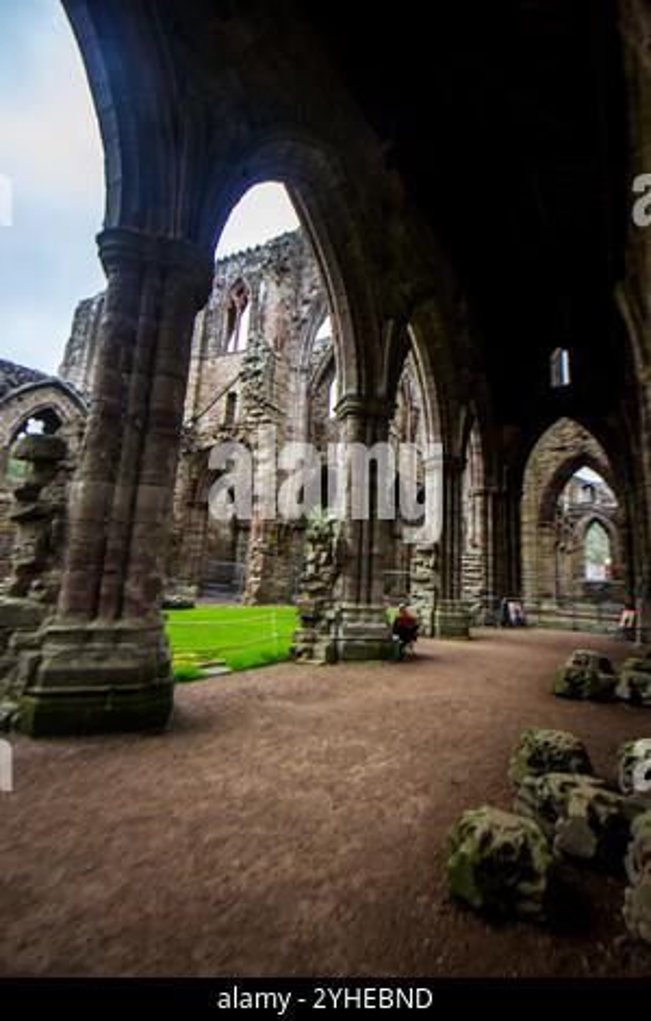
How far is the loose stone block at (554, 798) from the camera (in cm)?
206.2
